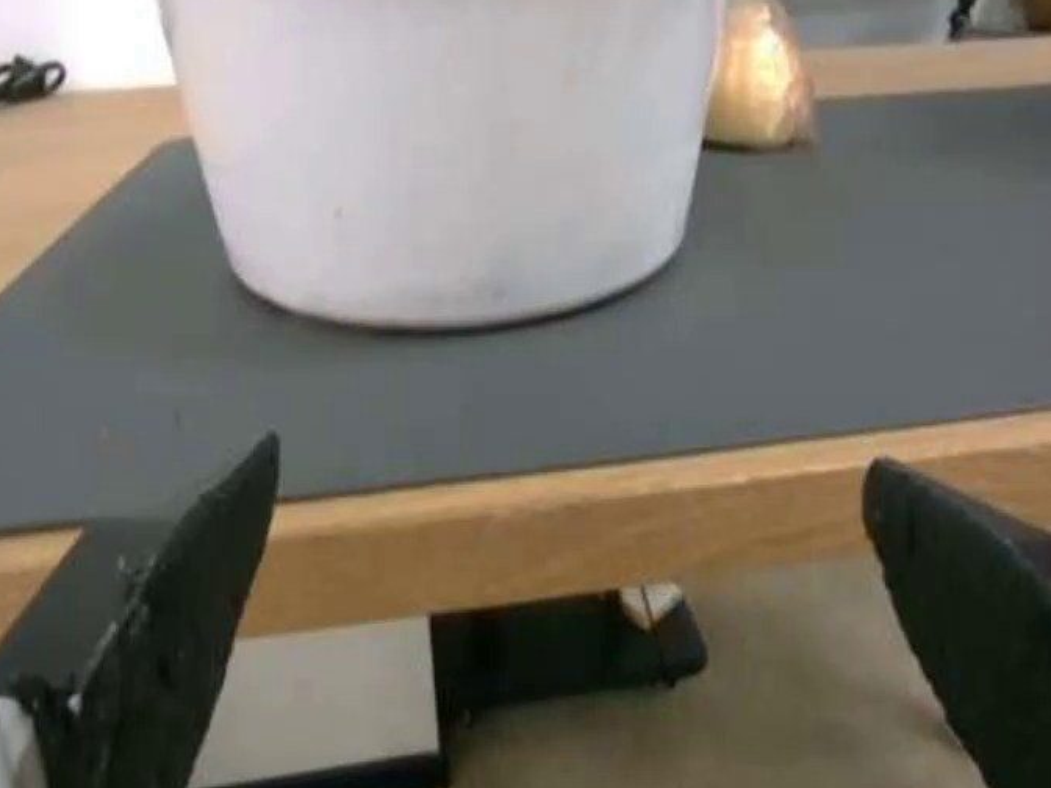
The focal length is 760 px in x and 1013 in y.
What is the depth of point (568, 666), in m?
1.22
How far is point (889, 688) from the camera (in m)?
1.26
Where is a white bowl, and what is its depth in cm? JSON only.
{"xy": [440, 107], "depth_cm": 22.2}
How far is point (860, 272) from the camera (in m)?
0.30
